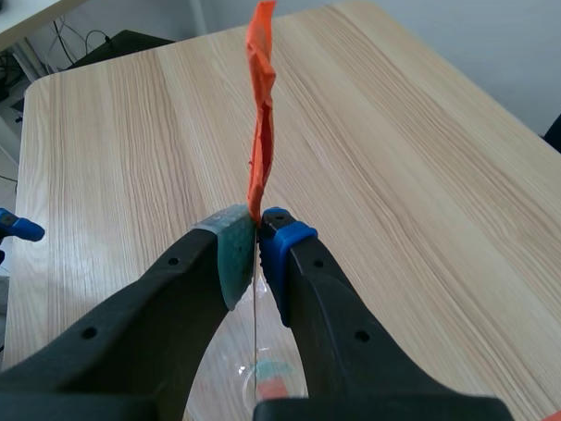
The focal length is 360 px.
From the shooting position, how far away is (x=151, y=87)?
53.1cm

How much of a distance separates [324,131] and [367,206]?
123 mm

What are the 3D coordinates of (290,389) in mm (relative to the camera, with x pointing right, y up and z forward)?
(8, -142, 285)

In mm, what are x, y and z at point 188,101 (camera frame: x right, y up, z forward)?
(-127, 151, 505)

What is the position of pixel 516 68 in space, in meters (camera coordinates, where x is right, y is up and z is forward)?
(0.511, 0.308, 0.761)

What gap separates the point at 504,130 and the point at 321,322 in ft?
1.507

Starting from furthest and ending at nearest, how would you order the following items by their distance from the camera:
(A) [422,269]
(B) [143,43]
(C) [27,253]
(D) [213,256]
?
(B) [143,43]
(C) [27,253]
(A) [422,269]
(D) [213,256]

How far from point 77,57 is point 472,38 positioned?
55.66 inches

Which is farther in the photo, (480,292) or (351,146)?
(351,146)

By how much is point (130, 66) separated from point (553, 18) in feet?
2.531

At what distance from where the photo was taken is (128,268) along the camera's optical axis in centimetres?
36.1

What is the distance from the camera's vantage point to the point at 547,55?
0.705 meters

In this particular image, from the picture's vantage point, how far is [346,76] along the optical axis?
1.679ft

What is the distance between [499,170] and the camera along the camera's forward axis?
393mm

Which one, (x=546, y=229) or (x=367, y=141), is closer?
(x=546, y=229)

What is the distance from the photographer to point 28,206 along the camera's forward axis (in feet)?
1.368

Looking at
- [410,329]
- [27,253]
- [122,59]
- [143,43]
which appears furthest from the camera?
[143,43]

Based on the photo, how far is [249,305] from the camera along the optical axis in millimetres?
329

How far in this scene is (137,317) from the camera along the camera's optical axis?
6.9 cm

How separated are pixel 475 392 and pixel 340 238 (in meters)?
0.170

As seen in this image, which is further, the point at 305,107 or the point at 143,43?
the point at 143,43

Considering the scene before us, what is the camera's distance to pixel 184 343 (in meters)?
0.087

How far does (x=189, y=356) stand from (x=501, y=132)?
0.463m
